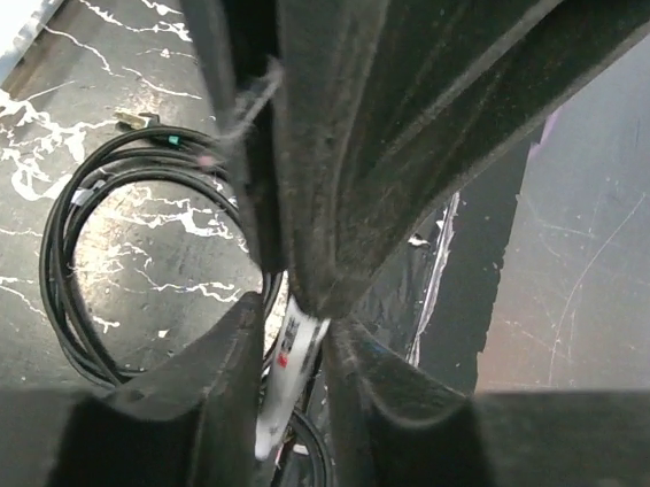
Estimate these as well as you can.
from the fingertips, is the white marker located at (306, 330) under 7.8 cm away
1) No
2) Yes
2
